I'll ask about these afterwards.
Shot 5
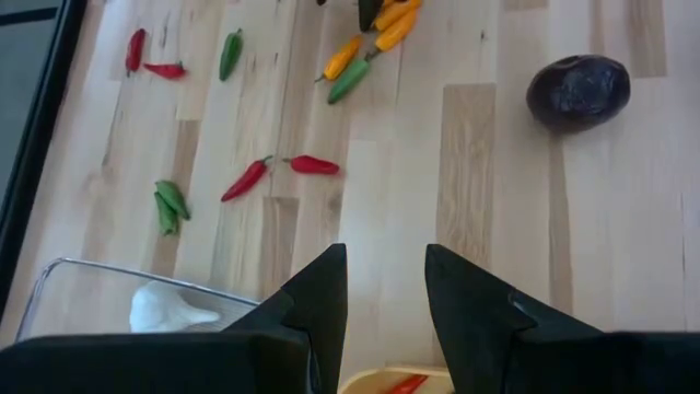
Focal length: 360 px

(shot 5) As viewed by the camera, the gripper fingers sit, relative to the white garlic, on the right.
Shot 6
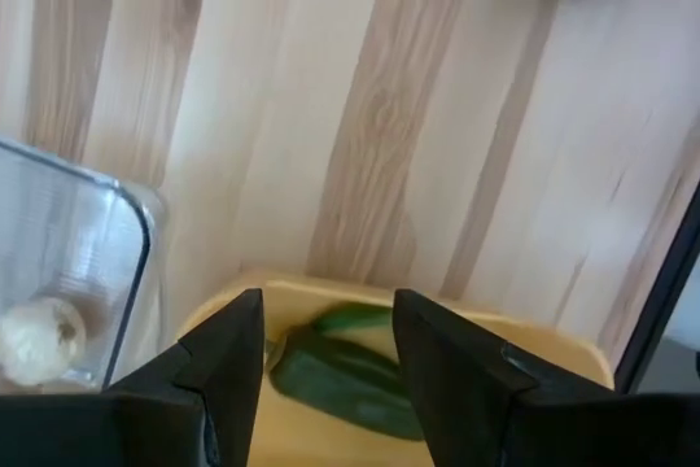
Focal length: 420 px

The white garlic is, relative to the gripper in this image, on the left.
